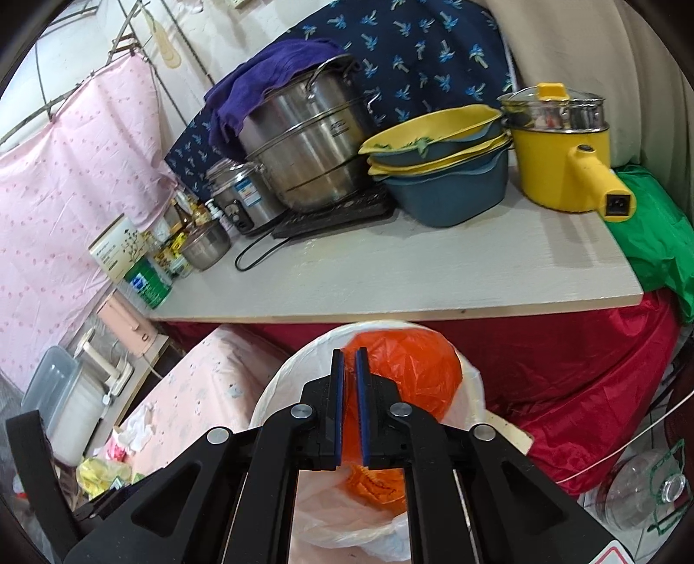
Who's closer to the camera, the surface at (349, 184) or the surface at (126, 260)?
The surface at (349, 184).
In terms of depth, which comes first from the camera: the surface at (506, 234) or the surface at (186, 269)?
The surface at (506, 234).
Estimate depth: the surface at (148, 300). [centimetres]
Roughly 81.4cm.
